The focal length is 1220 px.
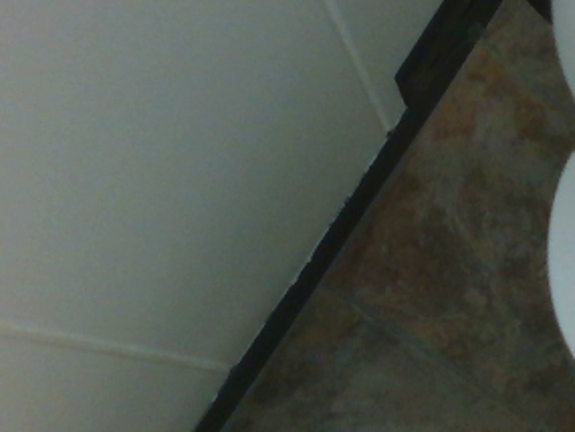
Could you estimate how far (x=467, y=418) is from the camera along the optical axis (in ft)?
2.459

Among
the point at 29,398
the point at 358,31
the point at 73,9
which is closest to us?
the point at 73,9

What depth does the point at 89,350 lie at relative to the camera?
500 millimetres

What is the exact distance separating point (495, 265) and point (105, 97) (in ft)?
1.352

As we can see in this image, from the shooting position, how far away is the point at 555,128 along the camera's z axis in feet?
2.466

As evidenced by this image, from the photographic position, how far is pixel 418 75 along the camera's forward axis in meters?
0.665

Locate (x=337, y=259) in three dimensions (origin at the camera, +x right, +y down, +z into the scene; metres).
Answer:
(0.031, 0.027, 0.756)

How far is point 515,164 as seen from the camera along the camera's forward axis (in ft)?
2.472

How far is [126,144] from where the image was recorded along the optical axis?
0.423m

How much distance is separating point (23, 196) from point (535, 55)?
0.448m

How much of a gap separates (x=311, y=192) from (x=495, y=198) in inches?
6.64

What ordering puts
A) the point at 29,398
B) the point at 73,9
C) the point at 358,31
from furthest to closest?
the point at 358,31
the point at 29,398
the point at 73,9

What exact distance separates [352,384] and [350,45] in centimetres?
27.5

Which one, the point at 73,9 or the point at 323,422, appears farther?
the point at 323,422

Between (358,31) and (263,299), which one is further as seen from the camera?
(263,299)

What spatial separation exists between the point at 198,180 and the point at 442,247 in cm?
29.6

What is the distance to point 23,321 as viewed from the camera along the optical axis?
434mm

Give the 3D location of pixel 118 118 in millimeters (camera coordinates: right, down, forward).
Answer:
(-55, -32, 407)

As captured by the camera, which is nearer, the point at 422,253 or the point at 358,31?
the point at 358,31

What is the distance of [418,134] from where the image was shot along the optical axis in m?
0.745

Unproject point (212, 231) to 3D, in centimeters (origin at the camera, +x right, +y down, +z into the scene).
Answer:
(-3.2, 0.7, 54.1)

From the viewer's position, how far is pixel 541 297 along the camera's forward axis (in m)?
0.750

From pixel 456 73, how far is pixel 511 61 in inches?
1.82
